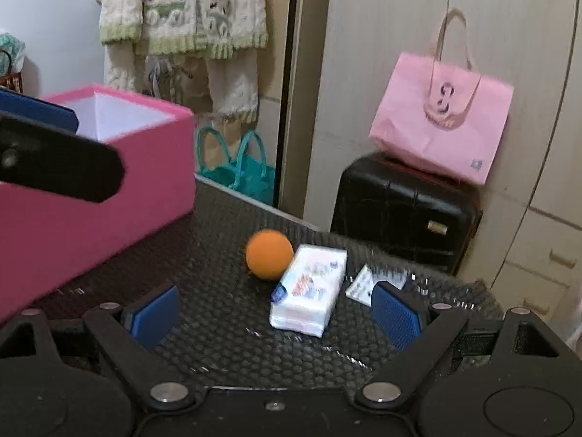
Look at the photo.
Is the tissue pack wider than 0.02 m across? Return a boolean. True
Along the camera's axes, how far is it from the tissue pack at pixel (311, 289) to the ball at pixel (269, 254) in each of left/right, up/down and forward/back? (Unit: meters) Left by 0.032 m; up by 0.023 m; forward by 0.027 m
